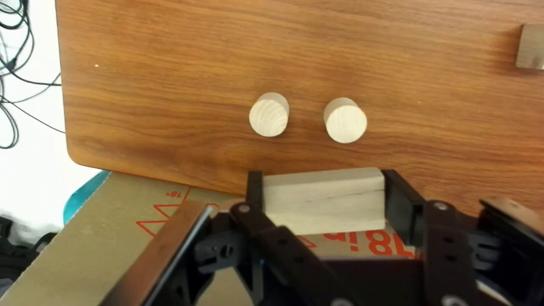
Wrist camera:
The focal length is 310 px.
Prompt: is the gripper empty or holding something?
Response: holding something

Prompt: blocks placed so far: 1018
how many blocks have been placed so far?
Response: 1018 blocks

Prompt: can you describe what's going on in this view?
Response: a black gripper is holding a pale wooden block near the edge of a brown wood-grain board. two short round wooden pegs stand on the board, and there's cardboard with red printing below it. some thin dark cables are tangled on a white surface at the upper left.

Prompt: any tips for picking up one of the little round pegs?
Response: grip it gently around its sides and lift straight up so you don't knock the one next to it.

Prompt: Judging from the image, how far is the wooden cuboid at x=325, y=204 from the spot at x=334, y=15?
Response: 152 mm.

